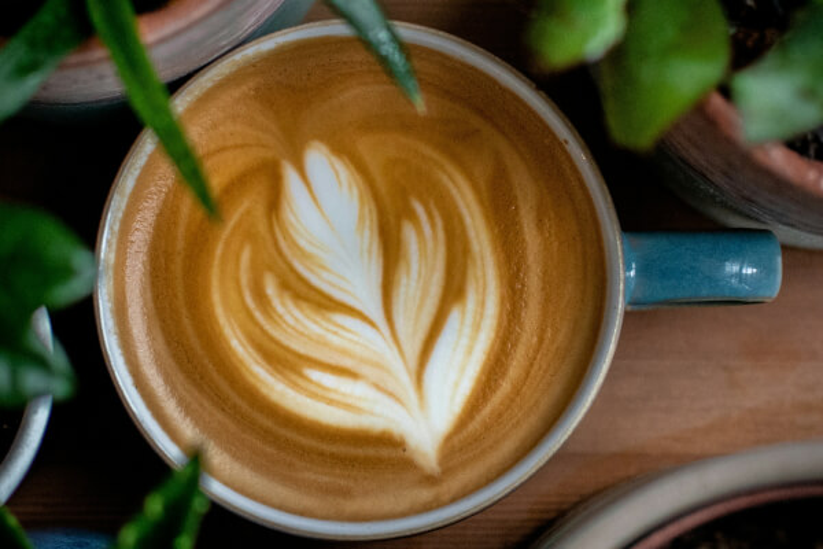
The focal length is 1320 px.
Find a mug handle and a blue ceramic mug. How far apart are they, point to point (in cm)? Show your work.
Mug handle: pixel (701, 268), depth ≈ 25.0 cm
Blue ceramic mug: pixel (622, 253), depth ≈ 25.0 cm
Difference in the image plane ≈ 1.5 cm
Depth difference = 25.0 - 25.0 = 0.0 cm
Distance = sqrt(difference in the image plane^2 + depth difference^2) = sqrt(1.5^2 + 0.0^2) = 1.5 cm
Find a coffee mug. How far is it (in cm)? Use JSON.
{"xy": [380, 286], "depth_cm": 25.7}
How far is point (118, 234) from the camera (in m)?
0.249
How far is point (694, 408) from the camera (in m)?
0.275
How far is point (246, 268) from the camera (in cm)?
25.6
